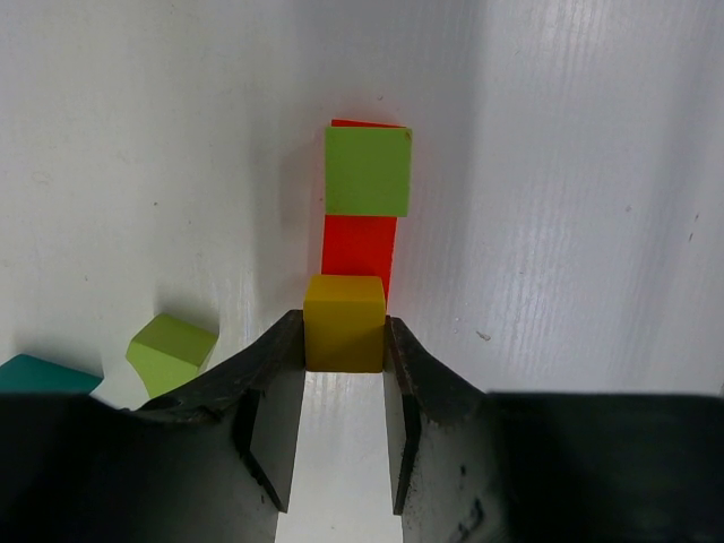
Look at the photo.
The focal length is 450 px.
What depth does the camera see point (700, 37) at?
14.9 centimetres
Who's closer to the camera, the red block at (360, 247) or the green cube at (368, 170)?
The green cube
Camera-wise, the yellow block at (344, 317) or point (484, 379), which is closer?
The yellow block at (344, 317)
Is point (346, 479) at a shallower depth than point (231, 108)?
No
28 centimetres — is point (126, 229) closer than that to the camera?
Yes
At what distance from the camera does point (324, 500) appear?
20.4 centimetres
